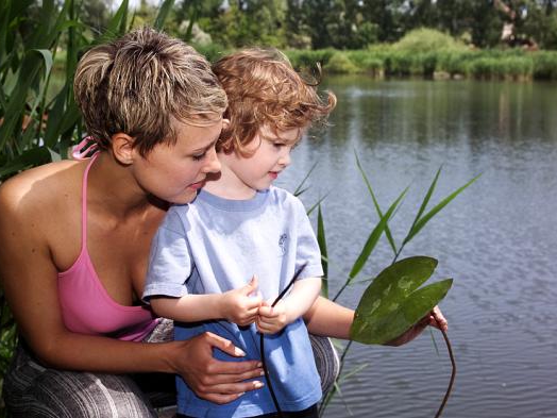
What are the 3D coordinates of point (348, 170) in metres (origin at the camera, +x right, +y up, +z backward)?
(0.53, 0.29, -8.14)

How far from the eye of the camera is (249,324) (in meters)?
1.43

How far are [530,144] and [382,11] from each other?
1432 inches

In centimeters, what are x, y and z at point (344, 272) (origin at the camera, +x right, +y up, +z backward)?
(30, -29, -484)

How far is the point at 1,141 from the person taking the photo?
5.99 feet

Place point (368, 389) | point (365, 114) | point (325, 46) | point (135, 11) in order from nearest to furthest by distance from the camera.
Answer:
point (135, 11)
point (368, 389)
point (365, 114)
point (325, 46)

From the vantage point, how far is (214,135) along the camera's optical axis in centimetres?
134

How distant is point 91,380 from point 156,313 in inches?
5.7

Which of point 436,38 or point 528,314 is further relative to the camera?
point 436,38

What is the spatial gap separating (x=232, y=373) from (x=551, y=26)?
38.7m

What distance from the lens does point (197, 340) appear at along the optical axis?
1.39 metres

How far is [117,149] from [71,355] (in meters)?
0.29

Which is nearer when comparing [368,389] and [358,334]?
[358,334]

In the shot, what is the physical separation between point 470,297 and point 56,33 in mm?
2928

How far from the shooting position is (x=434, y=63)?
91.0 feet

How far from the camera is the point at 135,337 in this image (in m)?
1.59

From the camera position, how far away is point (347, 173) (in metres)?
7.95

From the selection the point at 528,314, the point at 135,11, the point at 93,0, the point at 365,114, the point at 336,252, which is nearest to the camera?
the point at 135,11

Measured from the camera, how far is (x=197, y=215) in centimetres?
141

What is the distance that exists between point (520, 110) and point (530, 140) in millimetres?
3906

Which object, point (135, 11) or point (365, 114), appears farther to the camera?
point (365, 114)

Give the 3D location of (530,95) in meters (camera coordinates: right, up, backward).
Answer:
(4.27, 1.92, -18.14)

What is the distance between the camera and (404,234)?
576 centimetres
